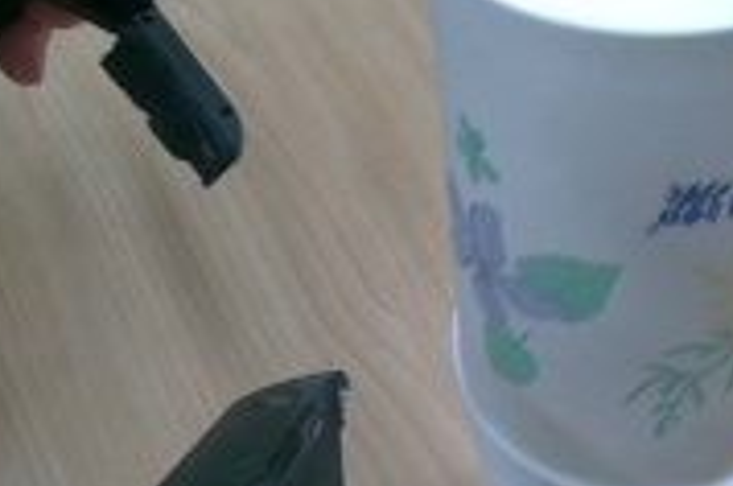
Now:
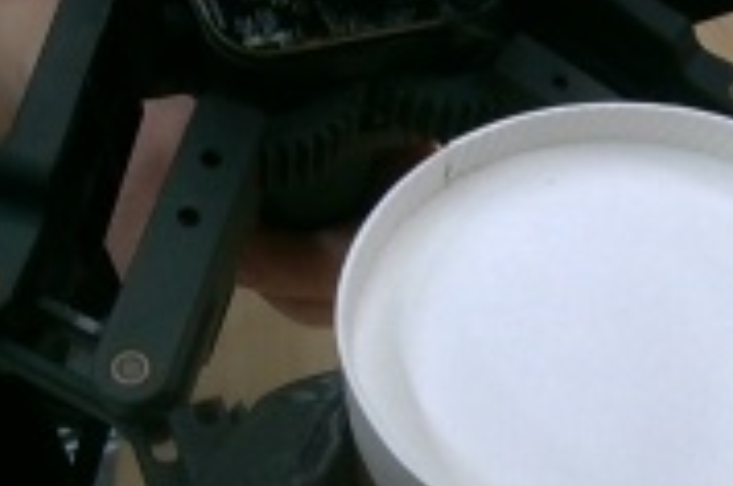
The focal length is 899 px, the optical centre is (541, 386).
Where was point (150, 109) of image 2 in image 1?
out of view
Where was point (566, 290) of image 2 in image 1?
out of view
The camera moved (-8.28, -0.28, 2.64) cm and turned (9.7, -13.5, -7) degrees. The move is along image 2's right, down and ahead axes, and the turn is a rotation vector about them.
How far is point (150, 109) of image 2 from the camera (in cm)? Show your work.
Same point in image 1: out of view, so can't triangulate
Depth by eye ≈ 15.9 cm
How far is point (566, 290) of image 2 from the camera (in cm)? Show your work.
Same point in image 1: out of view, so can't triangulate
Depth by eye ≈ 8.5 cm
